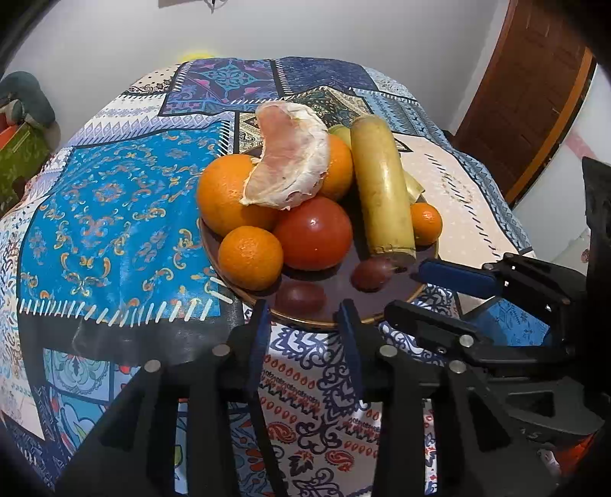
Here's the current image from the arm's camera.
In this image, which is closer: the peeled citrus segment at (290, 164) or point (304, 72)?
The peeled citrus segment at (290, 164) is closer.
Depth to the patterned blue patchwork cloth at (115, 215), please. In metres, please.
About 0.152 metres.
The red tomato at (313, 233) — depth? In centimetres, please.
Estimated at 13.1 centimetres.
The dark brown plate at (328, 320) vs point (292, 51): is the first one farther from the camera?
nope
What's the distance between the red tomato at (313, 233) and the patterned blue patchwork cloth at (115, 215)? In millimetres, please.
Just about 173 millimetres.
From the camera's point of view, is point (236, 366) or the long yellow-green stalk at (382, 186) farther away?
Farther: the long yellow-green stalk at (382, 186)
